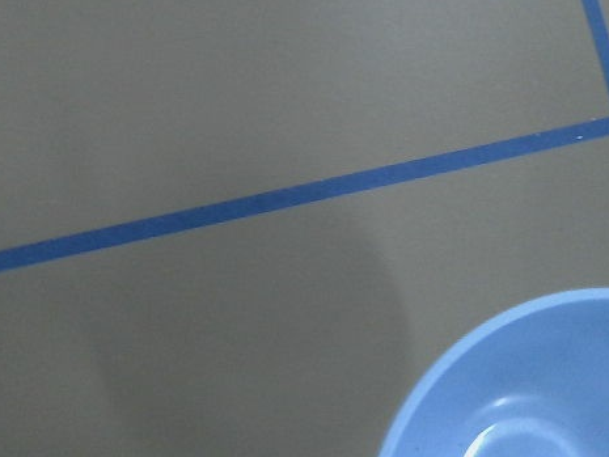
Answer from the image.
(1) I wonder if the surface at (406, 432) is further away from the camera than the surface at (194, 237). True or false?
Solution: False
(2) How far is the surface at (151, 54) away from the surface at (96, 216)? No need to be exact.
Solution: ~3 inches
(3) Where along the depth axis is the surface at (240, 456), counting from the camera? No need to be exact.
Solution: ~11 inches
(4) In this picture, how far from the camera is the surface at (89, 142)? No need to be exact.
Solution: ~12 inches
(5) The surface at (151, 54) — depth? No need to be exact.
Solution: ~12 inches
(6) Depth to the surface at (96, 216), please. No need to be exact.
Solution: ~12 inches
(7) Depth reading at the surface at (282, 423)? No need to be exact.
Solution: ~12 inches
